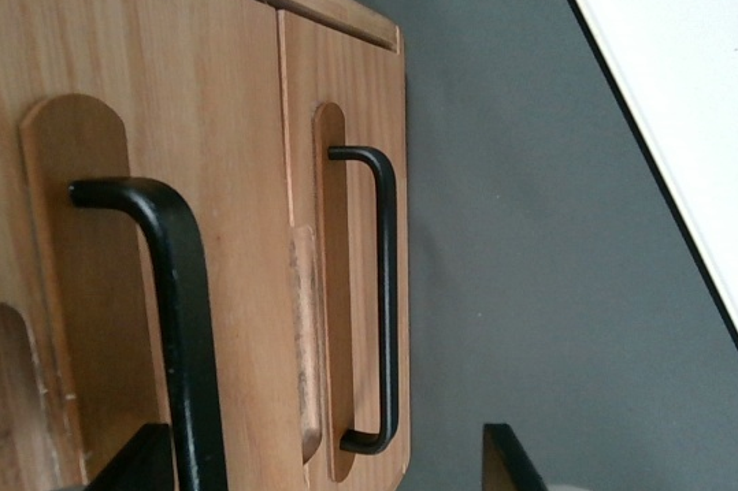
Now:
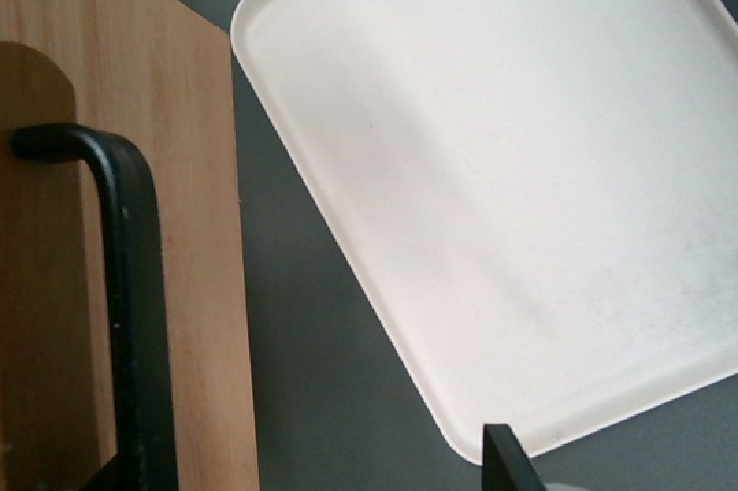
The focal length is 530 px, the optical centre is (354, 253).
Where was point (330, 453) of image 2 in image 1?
[612, 419]
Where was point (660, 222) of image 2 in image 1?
out of view
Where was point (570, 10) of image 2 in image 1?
out of view
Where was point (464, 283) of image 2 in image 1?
out of view
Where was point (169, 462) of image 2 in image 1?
on the gripper
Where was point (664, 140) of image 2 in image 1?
out of view
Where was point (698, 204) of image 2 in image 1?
out of view
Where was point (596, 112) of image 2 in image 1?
out of view
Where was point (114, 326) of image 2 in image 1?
on the gripper
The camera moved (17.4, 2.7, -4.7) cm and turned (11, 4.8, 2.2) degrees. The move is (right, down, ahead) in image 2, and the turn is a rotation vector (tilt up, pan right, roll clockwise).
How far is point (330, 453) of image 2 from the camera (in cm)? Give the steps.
Match in image 1: (612, 419)
Lens distortion: small
With the camera's turn undone = (612, 419) rotated by (-11, -4.8, -2.2) degrees = (585, 520)
Parallax in x = 585 - 330 = 255 px
Pixels from centre = 585 - 354 = 231 px
Depth = (focal length × move right - pixels from centre × move ahead) / parallax = (530 × 17.4 - 231 × (-4.7)) / 255 = (9222 - (-1085.7)) / 255 = 10307.7 / 255 = 40.4 cm
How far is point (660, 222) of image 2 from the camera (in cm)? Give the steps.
Match in image 1: out of view, so can't triangulate
Estimated depth ≈ 31.8 cm
